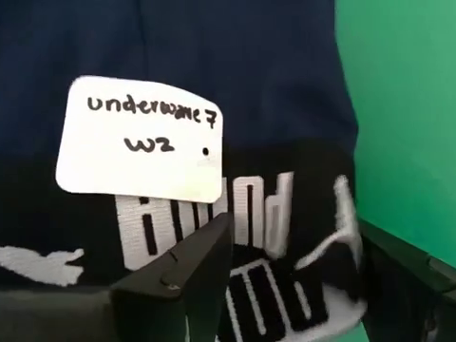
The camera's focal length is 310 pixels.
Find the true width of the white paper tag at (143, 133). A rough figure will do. 5 cm
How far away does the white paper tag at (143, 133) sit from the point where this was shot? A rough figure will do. 10 cm
